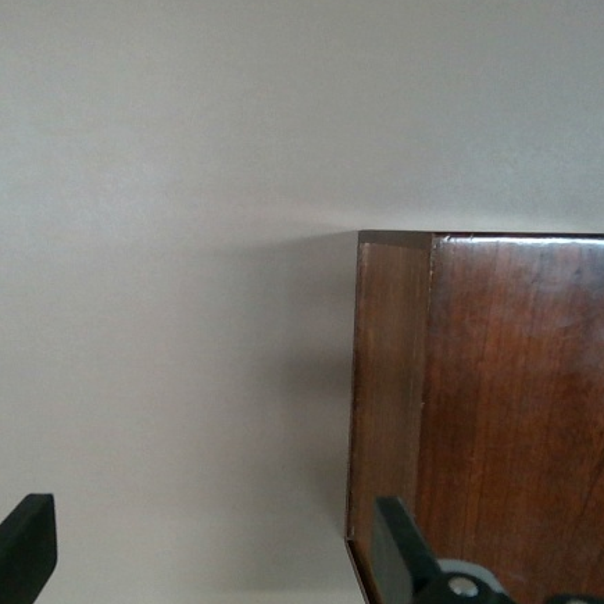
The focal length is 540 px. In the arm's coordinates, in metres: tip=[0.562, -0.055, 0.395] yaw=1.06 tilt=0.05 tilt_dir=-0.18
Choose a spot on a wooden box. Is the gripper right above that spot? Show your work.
Wooden box: pixel (518, 404)
Where the gripper would land: (232, 329)
Offset right in the picture ≈ 0.195 m
Offset up in the picture ≈ -0.023 m
Picture right, in the arm's axes = (cos(yaw), sin(yaw)) = (cos(1.06), sin(1.06)) = (0.489, 0.872)
Picture up, in the arm's axes = (-sin(yaw), cos(yaw)) = (-0.872, 0.489)
Move = offset right × picture right + offset up × picture up = 0.195 × (0.489, 0.872) + (-0.023) × (-0.872, 0.489) = (0.115, 0.159) m
Target = tip + move = (0.562, -0.055) + (0.115, 0.159) = (0.677, 0.104) m
Distance to move = √(0.115² + 0.159²) = 0.196 m
Lined up (within 0.02 m)? 0.196 ≥ 0.02, so no
